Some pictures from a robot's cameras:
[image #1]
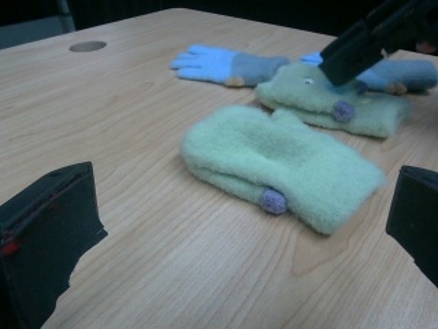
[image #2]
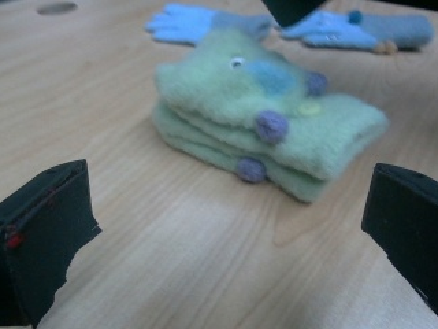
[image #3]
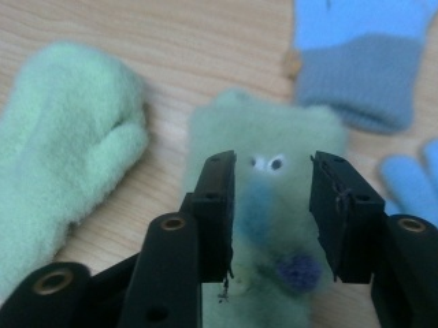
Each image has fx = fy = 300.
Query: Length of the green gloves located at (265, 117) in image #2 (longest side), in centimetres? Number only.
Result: 10.8
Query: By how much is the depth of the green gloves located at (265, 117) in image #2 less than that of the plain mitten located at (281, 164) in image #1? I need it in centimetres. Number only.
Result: 3.5
